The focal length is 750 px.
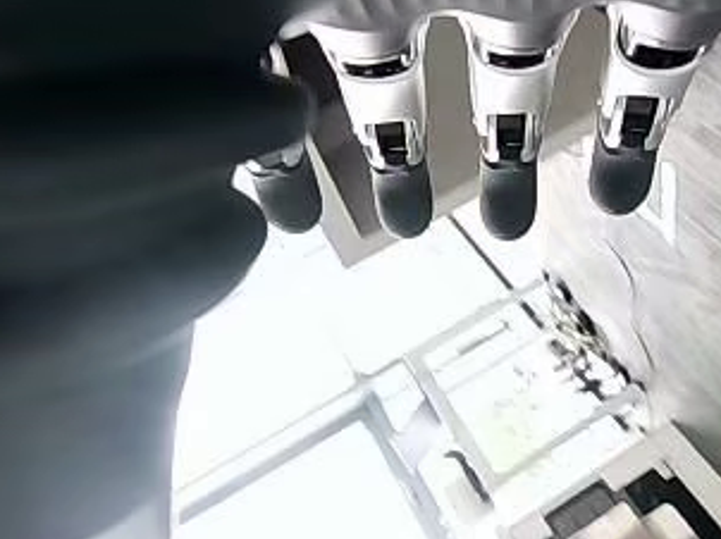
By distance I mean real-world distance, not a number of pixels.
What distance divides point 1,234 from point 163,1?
1.8cm

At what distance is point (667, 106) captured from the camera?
17.6 centimetres

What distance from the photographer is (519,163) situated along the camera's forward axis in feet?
0.630

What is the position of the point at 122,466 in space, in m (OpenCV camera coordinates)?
(-0.018, 0.015, 0.060)

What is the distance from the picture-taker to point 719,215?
1.553 m

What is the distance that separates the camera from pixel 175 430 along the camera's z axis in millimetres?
68

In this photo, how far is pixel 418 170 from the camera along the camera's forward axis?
172 millimetres

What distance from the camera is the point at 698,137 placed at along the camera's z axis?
1491 mm

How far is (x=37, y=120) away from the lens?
0.157 feet

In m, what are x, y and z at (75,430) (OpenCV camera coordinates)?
(-0.020, 0.012, 0.057)

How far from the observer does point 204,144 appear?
0.055 meters

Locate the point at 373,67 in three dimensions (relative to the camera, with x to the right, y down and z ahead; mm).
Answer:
(3, -36, 136)

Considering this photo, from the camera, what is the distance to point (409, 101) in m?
0.147
